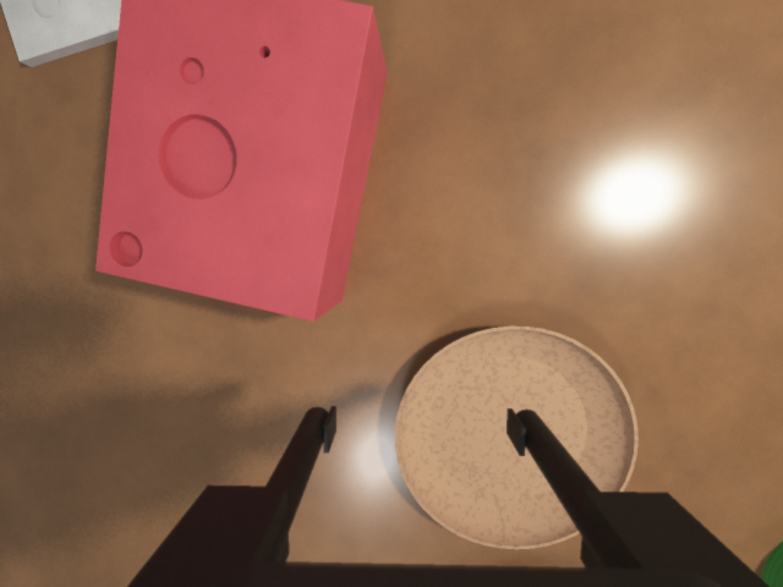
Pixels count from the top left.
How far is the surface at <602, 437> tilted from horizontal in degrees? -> 27
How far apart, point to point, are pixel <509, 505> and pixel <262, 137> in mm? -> 287
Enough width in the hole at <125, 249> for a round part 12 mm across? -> yes
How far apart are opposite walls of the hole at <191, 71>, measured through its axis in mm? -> 13
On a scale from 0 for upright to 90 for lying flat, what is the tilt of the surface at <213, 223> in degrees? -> 90
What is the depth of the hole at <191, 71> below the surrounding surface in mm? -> 3
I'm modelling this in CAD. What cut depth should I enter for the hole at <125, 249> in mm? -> 7
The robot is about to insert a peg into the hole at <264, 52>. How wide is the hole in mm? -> 5
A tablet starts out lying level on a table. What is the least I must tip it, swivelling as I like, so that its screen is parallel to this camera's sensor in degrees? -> 9
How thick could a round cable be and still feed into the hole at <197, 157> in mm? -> 41
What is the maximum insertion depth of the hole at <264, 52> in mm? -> 7
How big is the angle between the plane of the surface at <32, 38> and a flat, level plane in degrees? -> 0
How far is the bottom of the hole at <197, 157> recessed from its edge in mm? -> 6
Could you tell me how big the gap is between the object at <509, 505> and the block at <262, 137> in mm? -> 69
